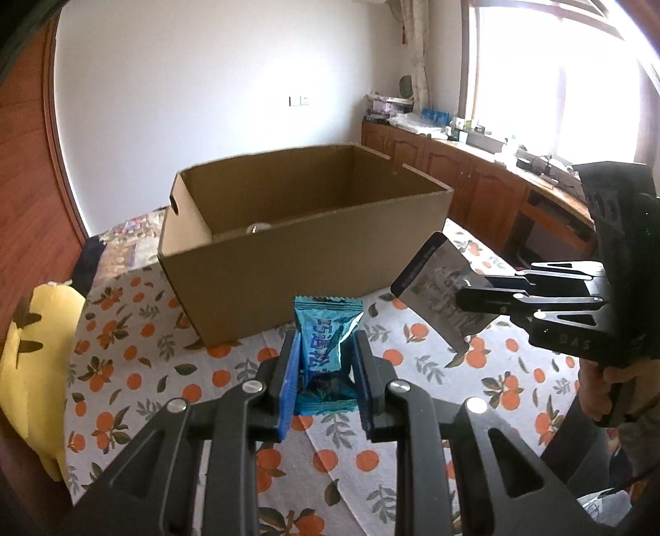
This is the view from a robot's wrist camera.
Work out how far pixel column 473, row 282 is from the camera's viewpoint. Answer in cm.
17.2 cm
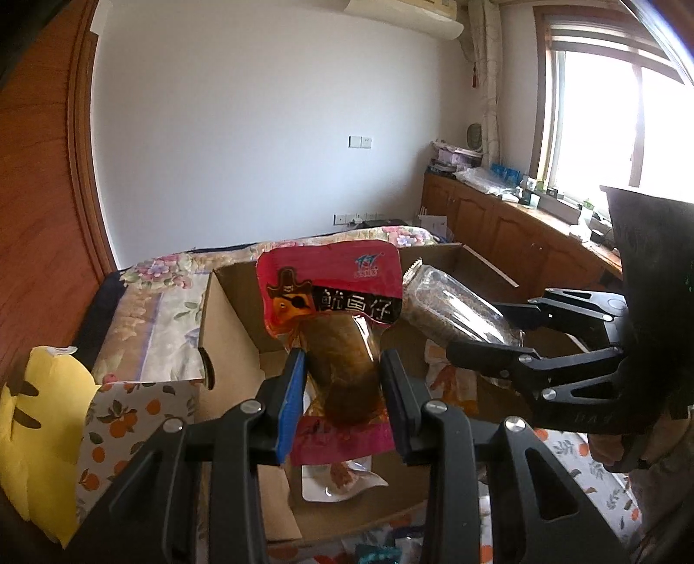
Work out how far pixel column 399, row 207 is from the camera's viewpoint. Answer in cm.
210.8 cm
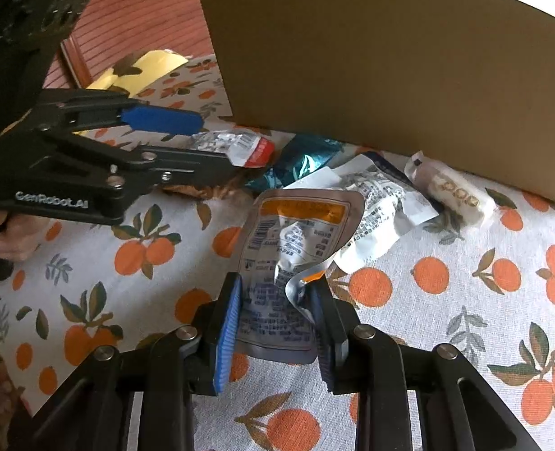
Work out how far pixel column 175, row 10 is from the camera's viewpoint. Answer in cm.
67.9 cm
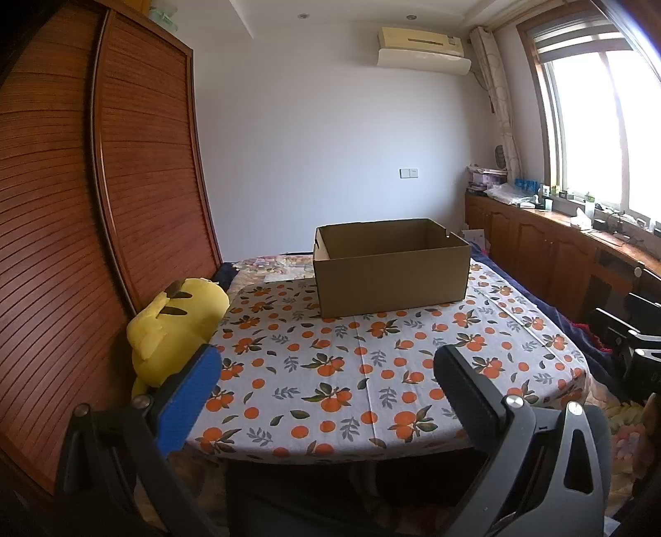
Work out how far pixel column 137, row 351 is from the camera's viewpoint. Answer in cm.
48.6 cm
